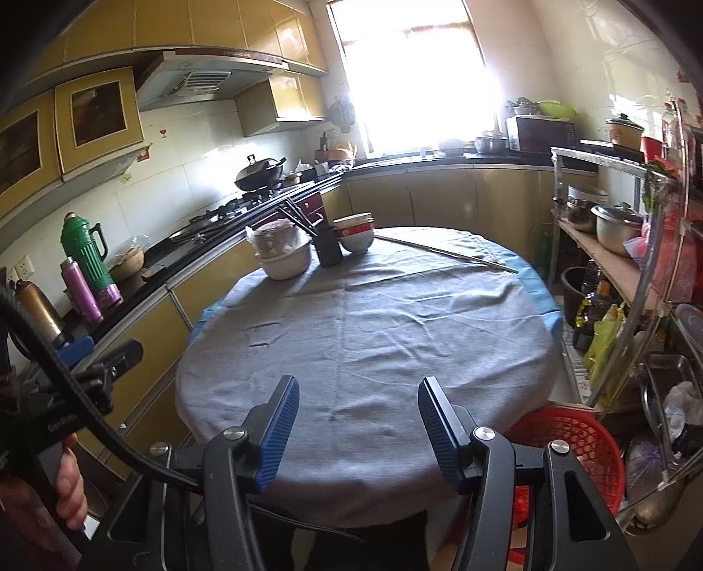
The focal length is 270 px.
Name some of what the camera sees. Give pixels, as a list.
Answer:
- red basket (571, 444)
- metal rack (615, 264)

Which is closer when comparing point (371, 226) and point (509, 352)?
point (509, 352)

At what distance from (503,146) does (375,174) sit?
0.970m

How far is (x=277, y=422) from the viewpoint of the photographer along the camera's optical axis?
8.8cm

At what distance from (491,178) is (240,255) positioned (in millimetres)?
1437

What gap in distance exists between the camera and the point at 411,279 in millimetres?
613

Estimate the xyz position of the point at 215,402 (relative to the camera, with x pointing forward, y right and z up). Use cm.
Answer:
(41.6, -25.1, -16.4)

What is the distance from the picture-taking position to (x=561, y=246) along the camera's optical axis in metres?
0.960

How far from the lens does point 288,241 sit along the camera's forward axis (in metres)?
0.723

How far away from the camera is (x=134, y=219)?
3.037ft

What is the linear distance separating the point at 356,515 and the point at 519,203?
1727 mm

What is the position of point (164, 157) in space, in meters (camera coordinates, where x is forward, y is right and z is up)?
(1.006, -1.022, 0.815)

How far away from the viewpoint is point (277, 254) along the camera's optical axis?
0.723 m

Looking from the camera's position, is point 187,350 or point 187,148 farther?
point 187,148

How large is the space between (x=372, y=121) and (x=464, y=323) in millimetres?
2190

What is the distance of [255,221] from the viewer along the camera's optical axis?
1.006 meters

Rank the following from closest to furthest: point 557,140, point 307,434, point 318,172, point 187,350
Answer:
point 307,434
point 187,350
point 557,140
point 318,172

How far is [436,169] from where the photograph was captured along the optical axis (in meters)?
1.455
